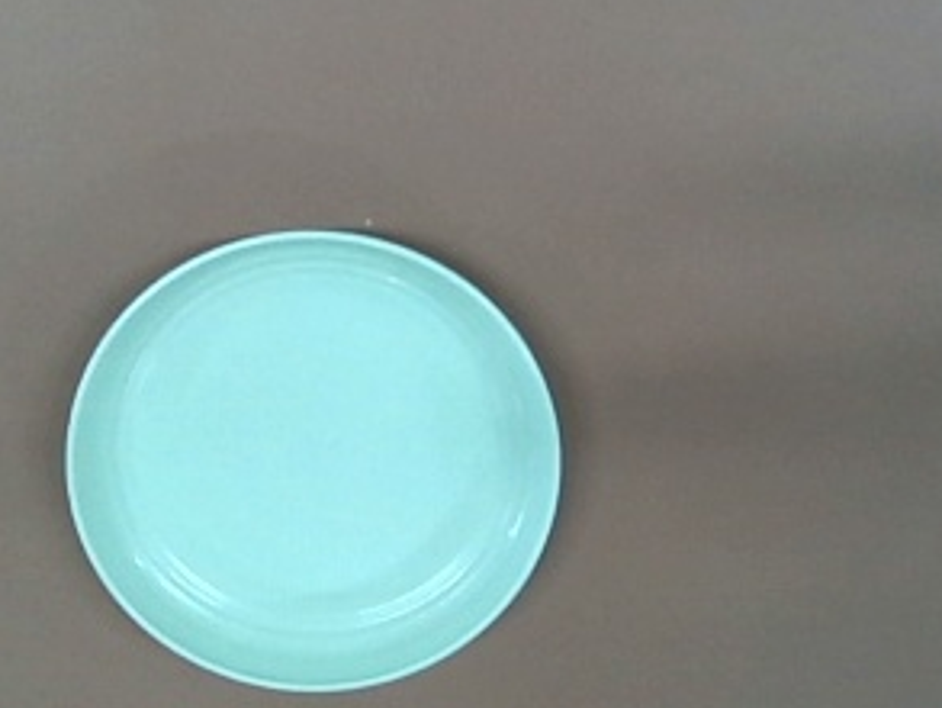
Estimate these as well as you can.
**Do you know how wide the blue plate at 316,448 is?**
My estimate is 0.194 meters.

